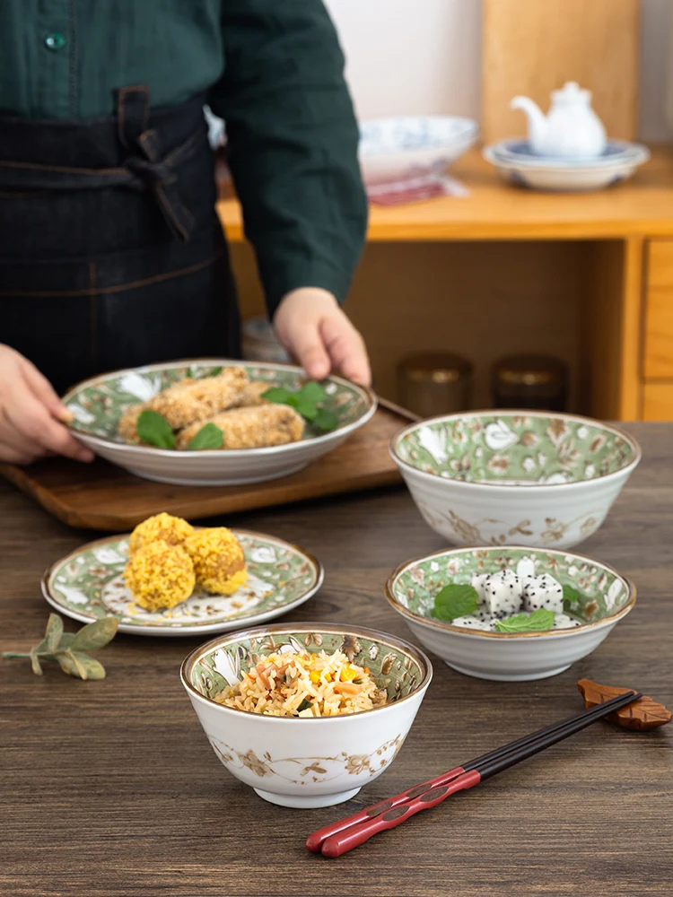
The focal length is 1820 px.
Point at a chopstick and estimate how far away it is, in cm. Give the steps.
Pixel: (451, 783)
Edge pixels: (311, 850), (640, 694)
Size in the image = √((640 − 311)² + (850 − 694)²) = 364 px
True size ≈ 17.0 cm
Distance from the camera = focal length × true size / size in the image = 1820 × 17.0 / 364 = 85.0 cm
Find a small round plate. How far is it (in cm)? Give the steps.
Pixel: (196, 615)
Edge pixels: (42, 591), (319, 586)
Size in the image = √((319 − 42)² + (591 − 586)²) = 277 px
True size ≈ 15.8 cm
Distance from the camera = focal length × true size / size in the image = 1820 × 15.8 / 277 = 103.8 cm
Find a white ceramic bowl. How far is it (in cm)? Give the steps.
Pixel: (206, 464)
Edge pixels: (74, 421), (360, 426)
Size in the image = √((360 − 74)² + (426 − 421)²) = 286 px
True size ≈ 19.2 cm
Distance from the camera = focal length × true size / size in the image = 1820 × 19.2 / 286 = 122.2 cm
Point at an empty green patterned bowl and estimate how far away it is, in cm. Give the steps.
Pixel: (514, 475)
Edge pixels: (401, 472), (627, 477)
Size in the image = √((627 − 401)² + (477 − 472)²) = 226 px
True size ≈ 14.1 cm
Distance from the camera = focal length × true size / size in the image = 1820 × 14.1 / 226 = 113.5 cm
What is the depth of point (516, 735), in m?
0.906
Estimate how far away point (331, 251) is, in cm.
151.9
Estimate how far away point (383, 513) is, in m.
1.180
